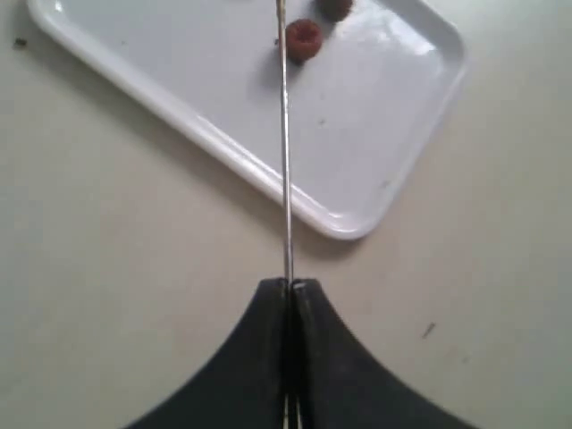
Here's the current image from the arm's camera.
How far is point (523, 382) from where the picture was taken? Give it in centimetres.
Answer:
Around 29.6 centimetres.
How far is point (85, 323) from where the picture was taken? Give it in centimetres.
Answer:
Around 23.2 centimetres.
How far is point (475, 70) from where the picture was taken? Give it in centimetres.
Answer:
Around 34.6 centimetres.
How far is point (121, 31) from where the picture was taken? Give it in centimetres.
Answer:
Around 27.3 centimetres.
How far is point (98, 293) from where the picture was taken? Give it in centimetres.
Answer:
Around 23.7 centimetres.
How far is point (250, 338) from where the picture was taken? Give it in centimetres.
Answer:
Around 8.5 centimetres.
